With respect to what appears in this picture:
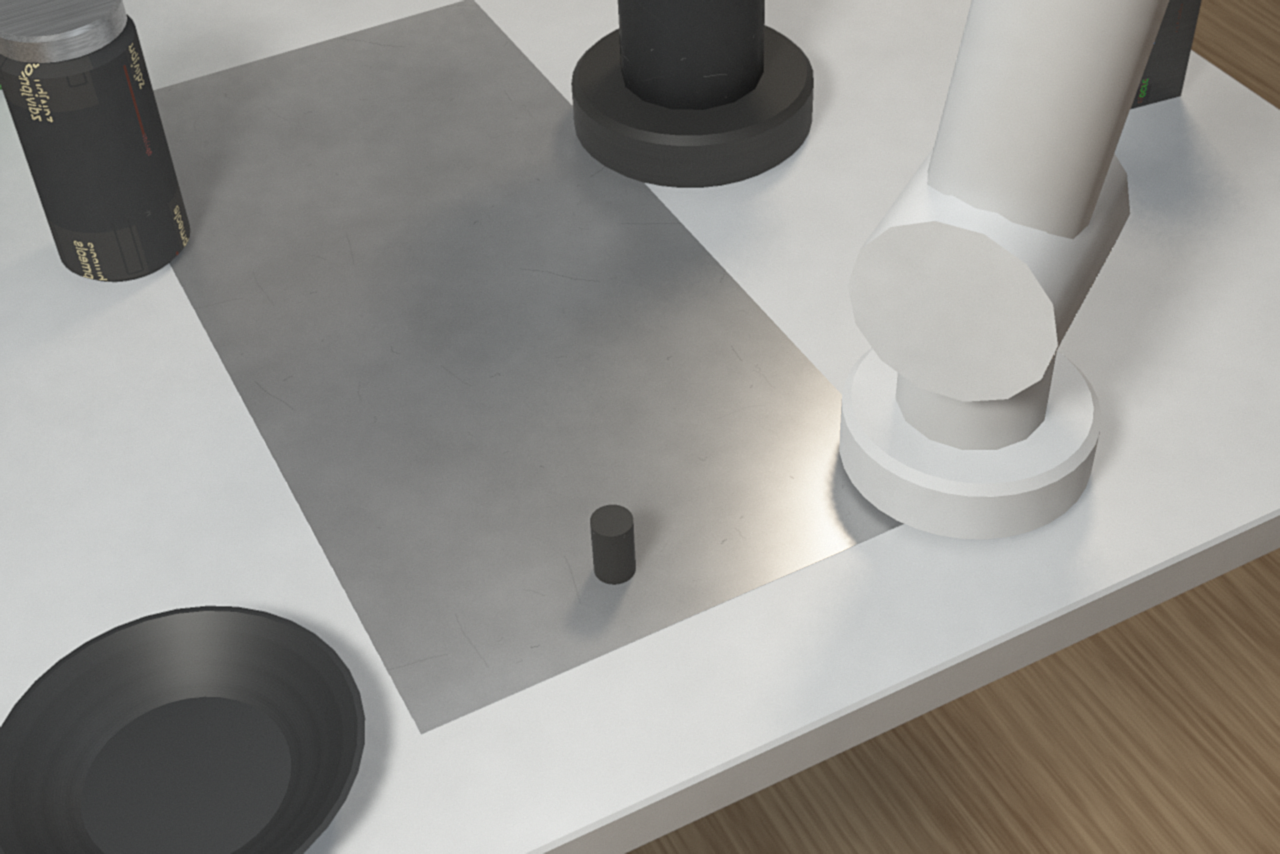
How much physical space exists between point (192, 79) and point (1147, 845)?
0.94 meters

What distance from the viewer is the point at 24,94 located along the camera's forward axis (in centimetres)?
82.0

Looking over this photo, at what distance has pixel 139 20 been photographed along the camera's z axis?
110.5cm

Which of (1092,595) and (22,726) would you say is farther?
(1092,595)

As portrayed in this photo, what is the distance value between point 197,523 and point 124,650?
9.1 centimetres

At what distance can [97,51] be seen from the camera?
32.19 inches

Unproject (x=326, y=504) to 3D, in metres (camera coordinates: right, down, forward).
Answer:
(-0.145, 0.036, 0.778)

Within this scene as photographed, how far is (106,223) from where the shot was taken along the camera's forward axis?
871 mm

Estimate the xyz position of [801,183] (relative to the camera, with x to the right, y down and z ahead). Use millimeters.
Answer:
(91, -137, 948)

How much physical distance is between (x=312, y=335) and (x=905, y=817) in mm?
753

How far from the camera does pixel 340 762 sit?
652mm

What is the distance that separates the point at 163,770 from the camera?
67.0 cm

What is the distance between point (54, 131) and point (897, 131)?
0.46 m

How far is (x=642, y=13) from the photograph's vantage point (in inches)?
35.87

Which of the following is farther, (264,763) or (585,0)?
(585,0)

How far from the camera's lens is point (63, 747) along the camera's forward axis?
67.2 centimetres

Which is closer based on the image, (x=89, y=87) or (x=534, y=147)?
(x=89, y=87)
